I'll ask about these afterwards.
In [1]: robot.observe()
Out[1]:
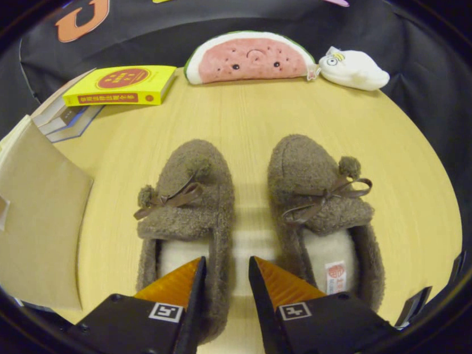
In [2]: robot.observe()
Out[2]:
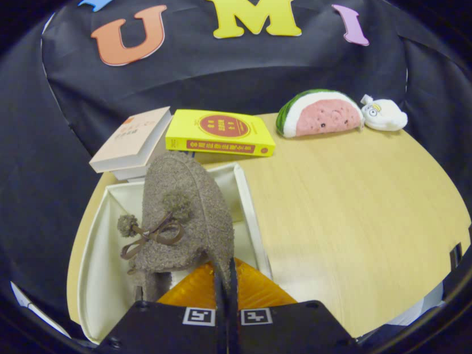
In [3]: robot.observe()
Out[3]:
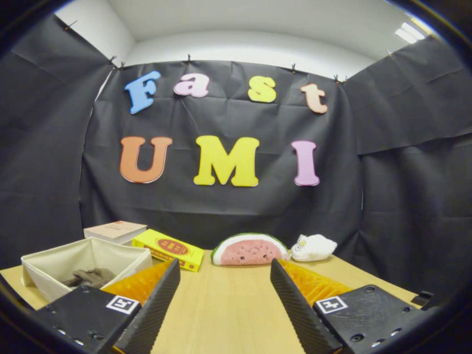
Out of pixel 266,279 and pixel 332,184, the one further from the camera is pixel 332,184.
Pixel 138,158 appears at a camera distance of 95.5 centimetres.
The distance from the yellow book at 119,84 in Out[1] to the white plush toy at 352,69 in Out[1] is 54.5 centimetres.
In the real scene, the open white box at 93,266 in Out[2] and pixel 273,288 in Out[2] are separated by 19.3 centimetres, point to point.
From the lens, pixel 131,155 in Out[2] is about 35.5 centimetres away.
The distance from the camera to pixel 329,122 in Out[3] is 106.5 centimetres.
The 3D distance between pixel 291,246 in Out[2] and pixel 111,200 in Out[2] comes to 29.5 centimetres.
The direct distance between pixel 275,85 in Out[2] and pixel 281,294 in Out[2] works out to 77.9 centimetres.
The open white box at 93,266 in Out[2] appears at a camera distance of 13.3 centimetres.
